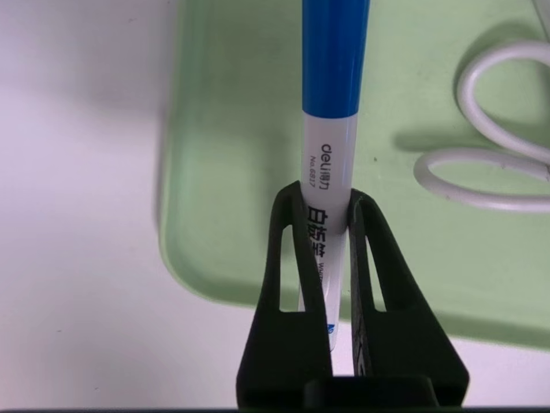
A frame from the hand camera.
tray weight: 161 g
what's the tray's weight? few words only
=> 161 g
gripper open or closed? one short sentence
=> It's closed around the marker.
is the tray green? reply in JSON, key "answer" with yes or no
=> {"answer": "yes"}
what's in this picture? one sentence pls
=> A black gripper has its fingers around a blue and white Deli marker over a light green tray, with white-handled scissors partly in view on the right.
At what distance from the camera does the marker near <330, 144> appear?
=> 12.0 cm
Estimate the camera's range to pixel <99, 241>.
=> 19.0 cm
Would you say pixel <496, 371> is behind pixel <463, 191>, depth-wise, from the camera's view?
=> Yes
